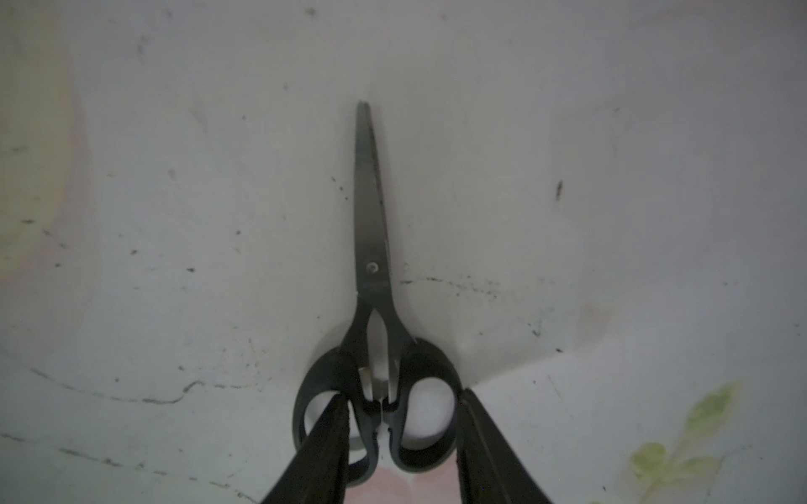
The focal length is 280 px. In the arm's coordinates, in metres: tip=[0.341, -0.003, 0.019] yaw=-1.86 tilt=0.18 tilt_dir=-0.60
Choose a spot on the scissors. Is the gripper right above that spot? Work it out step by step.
Scissors: pixel (370, 244)
Going straight down, the gripper lands at: (401, 409)
Offset right in the picture ≈ -0.009 m
Offset up in the picture ≈ 0.054 m
Picture right, in the arm's axes = (cos(yaw), sin(yaw)) = (cos(-1.86), sin(-1.86)) = (-0.285, -0.958)
Picture up, in the arm's axes = (-sin(yaw), cos(yaw)) = (0.958, -0.285)
Move = offset right * picture right + offset up * picture up = -0.009 * (-0.285, -0.958) + 0.054 * (0.958, -0.285) = (0.054, -0.007) m
New position = tip + move = (0.341, -0.003) + (0.054, -0.007) = (0.395, -0.010) m
Distance to move = sqrt(0.054^2 + (-0.007)^2) = 0.054 m
Lined up (within 0.02 m)? 0.054 >= 0.02, so no
